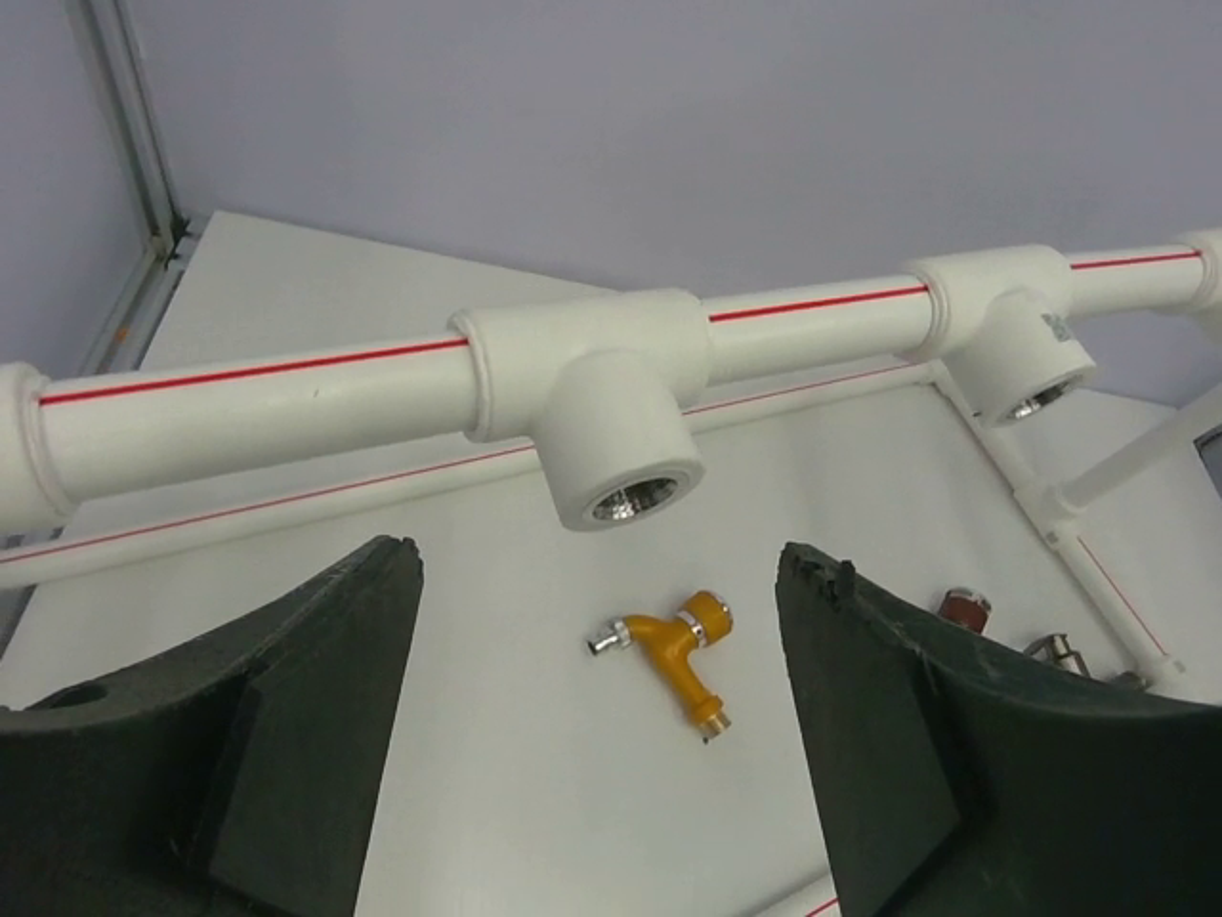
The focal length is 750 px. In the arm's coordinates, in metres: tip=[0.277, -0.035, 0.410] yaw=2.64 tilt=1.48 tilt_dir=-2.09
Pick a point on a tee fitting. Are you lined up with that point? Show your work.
Tee fitting: at (701, 621)
Going straight down, the gripper lands at: (446, 840)
Offset right in the image ≈ 0.166 m
Offset up in the image ≈ 0.148 m
Image right, in the arm's axes = (cos(yaw), sin(yaw)) = (cos(2.64), sin(2.64)) = (-0.877, 0.481)
Image up, in the arm's axes = (-sin(yaw), cos(yaw)) = (-0.481, -0.877)
Move = offset right × image right + offset up × image up = 0.166 × (-0.877, 0.481) + 0.148 × (-0.481, -0.877) = (-0.217, -0.050) m
Goal = tip + move = (0.277, -0.035) + (-0.217, -0.050) = (0.060, -0.085) m
Distance to move = √((-0.217)² + (-0.050)²) = 0.223 m
Lined up (within 0.02 m)? 0.223 ≥ 0.02, so no
